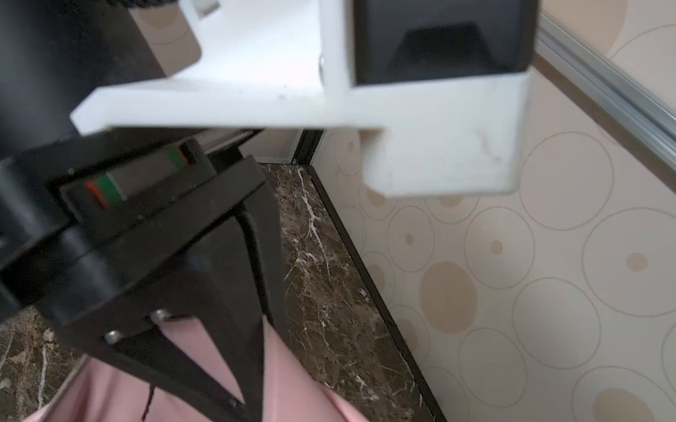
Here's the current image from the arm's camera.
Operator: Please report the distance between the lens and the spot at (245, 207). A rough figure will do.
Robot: Estimated at 0.13 meters.
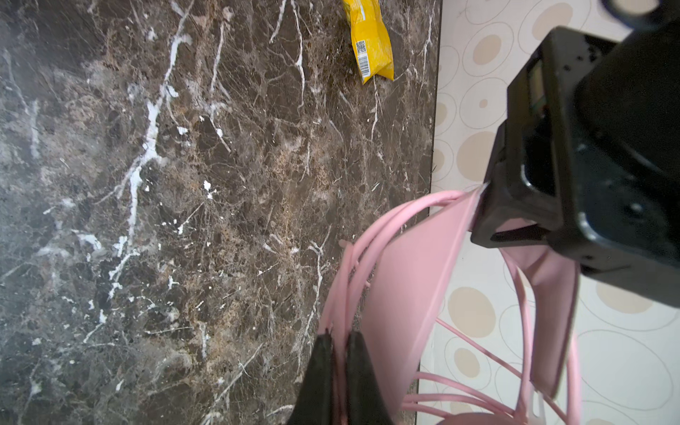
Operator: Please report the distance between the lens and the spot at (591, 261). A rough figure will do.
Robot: Estimated at 0.07 meters.
